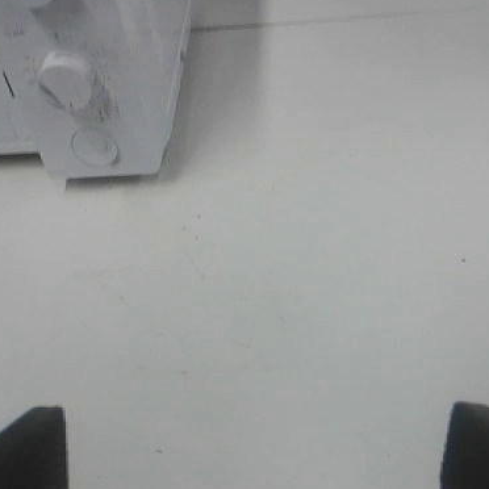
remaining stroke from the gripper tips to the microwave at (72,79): 37 cm
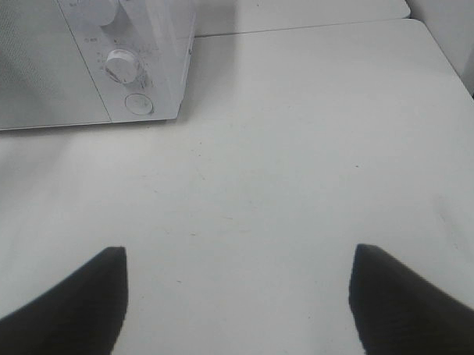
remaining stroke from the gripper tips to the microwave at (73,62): 39 cm
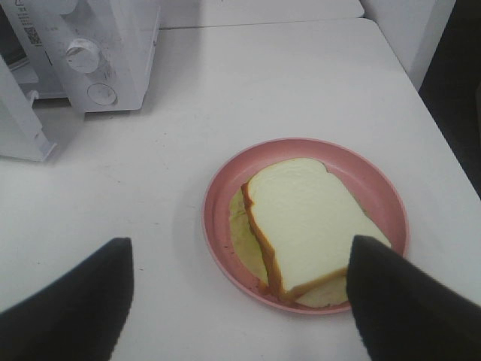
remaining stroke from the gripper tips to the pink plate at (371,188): 28 cm
